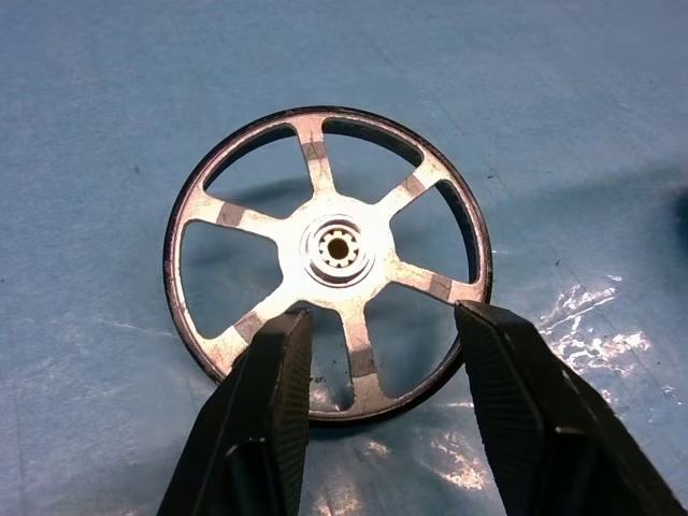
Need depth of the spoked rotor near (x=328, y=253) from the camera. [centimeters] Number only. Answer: 11.4
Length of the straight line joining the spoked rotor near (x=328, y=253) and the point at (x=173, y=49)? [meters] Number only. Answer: 0.115
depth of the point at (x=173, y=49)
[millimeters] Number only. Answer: 165
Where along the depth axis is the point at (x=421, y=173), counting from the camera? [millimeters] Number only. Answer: 124
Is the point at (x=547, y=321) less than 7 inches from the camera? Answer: Yes.
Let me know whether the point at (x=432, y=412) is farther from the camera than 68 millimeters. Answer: Yes.
